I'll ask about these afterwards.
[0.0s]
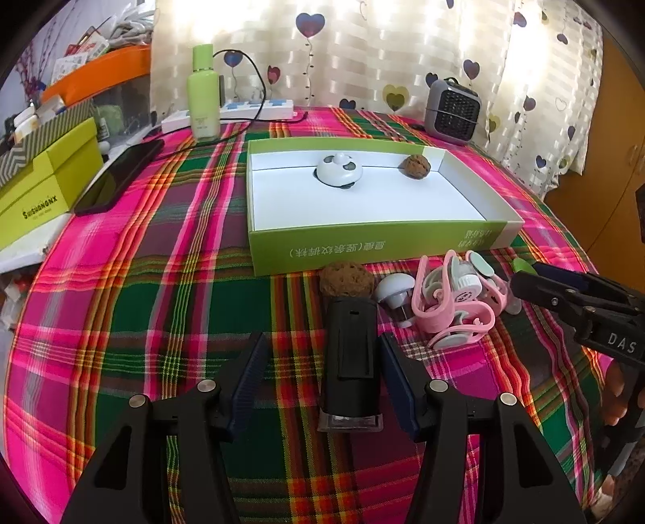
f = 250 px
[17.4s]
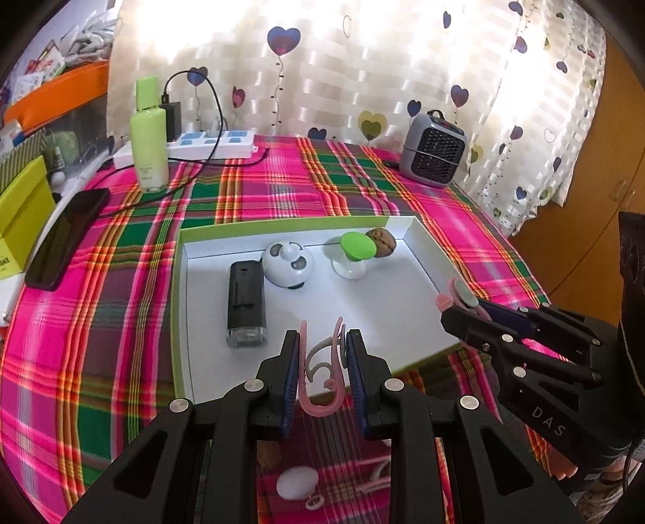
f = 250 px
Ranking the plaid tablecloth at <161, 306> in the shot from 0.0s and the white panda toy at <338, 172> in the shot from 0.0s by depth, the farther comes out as the white panda toy.
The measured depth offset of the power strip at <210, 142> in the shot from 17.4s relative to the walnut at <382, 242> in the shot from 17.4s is 8.7 centimetres.
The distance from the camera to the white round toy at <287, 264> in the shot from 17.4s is 19.8 centimetres.
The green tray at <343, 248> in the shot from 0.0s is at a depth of 14.6 centimetres.
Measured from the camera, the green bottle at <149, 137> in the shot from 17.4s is 20.5 centimetres away.
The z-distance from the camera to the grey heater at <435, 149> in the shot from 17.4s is 36.6 centimetres.
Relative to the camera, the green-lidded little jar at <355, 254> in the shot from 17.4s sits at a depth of 20.5 centimetres.
